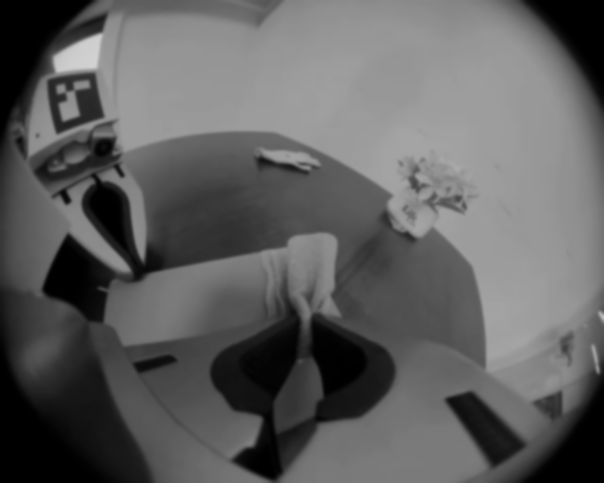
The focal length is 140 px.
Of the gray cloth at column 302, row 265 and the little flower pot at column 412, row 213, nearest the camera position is the gray cloth.
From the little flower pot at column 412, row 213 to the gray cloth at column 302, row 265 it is 31 cm.
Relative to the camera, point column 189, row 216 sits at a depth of 17 cm.
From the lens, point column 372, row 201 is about 38 cm away.
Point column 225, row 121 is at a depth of 62 cm.
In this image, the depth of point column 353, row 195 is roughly 36 cm.
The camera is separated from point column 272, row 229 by 20 cm.
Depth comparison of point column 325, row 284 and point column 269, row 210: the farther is point column 269, row 210.
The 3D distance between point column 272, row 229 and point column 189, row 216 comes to 13 cm.
